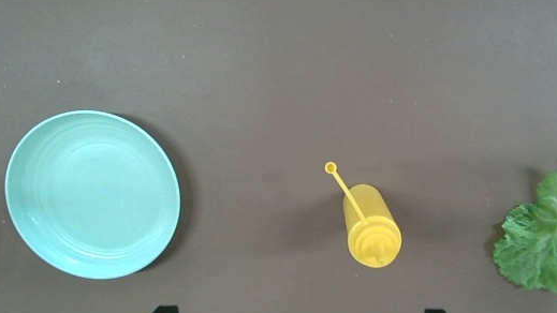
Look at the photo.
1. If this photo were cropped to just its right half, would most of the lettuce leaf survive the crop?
yes
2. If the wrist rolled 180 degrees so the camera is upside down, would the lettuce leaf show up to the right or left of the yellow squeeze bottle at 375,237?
left
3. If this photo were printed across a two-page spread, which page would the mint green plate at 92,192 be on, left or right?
left
